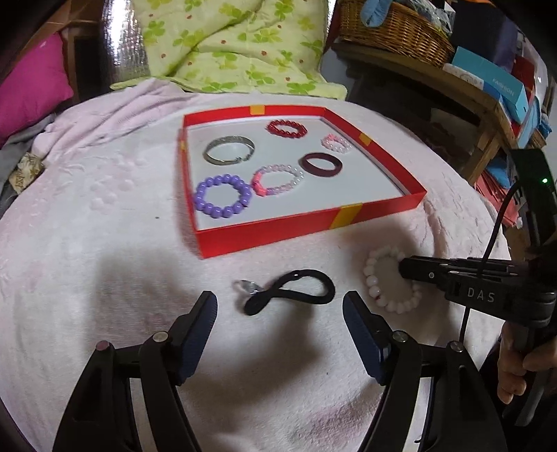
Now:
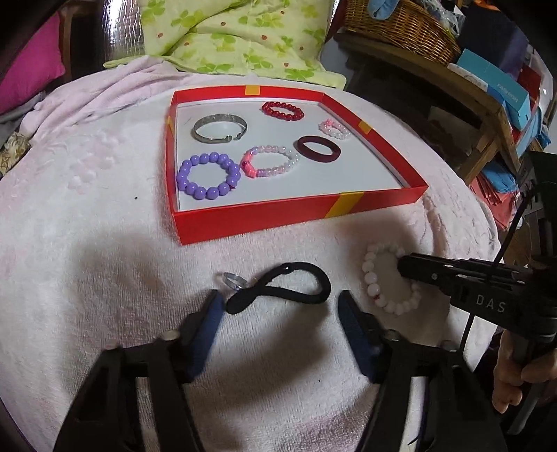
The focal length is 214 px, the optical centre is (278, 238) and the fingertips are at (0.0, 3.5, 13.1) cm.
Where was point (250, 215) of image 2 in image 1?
[262, 230]
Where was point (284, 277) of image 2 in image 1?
[293, 283]
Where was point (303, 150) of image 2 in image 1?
[308, 167]
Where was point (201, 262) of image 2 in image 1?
[221, 272]
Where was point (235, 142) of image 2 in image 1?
[244, 162]
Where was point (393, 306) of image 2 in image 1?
[394, 306]
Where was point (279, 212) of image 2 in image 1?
[288, 227]
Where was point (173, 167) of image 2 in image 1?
[190, 189]
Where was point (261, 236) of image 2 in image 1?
[273, 249]
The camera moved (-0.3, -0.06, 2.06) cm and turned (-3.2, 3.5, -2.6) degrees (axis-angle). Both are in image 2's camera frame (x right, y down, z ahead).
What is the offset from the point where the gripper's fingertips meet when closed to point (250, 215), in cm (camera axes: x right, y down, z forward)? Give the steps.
Match in image 1: (262, 230)
Lens distortion: small
Without the rotation = (262, 230) rotated by (3.2, -3.5, 2.6) degrees = (249, 217)
Shift in y = 217 - 215 = 2 px, too small to triangulate
Depth ≈ 13.5 cm
Right of the camera = (x - centre x) × depth / focal length = (250 - 278) × 13.5 / 214 = -1.8 cm
Down from the camera = (y - centre y) × depth / focal length = (215 - 238) × 13.5 / 214 = -1.5 cm
From the fingertips = (right, down, depth) - fingertips = (-1.8, -1.5, 13.5) - (0.0, 3.5, 13.1) = (-1.8, -5.0, 0.4) cm
Would closing now pinch that exact spot? no
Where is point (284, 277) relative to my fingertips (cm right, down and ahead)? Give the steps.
Match in image 1: (293, 283)
Lens distortion: small
Without the rotation = (293, 283) rotated by (3.2, -3.5, 2.6) degrees = (278, 271)
Shift in x = 278 - 284 = -6 px, too small to triangulate
Depth ≈ 13.9 cm
Right of the camera = (x - centre x) × depth / focal length = (284 - 278) × 13.9 / 214 = 0.4 cm
Down from the camera = (y - centre y) × depth / focal length = (277 - 238) × 13.9 / 214 = 2.5 cm
From the fingertips = (right, down, depth) - fingertips = (0.4, 2.5, 13.9) - (0.0, 3.5, 13.1) = (0.4, -1.0, 0.8) cm
Would closing now pinch that exact spot? maybe
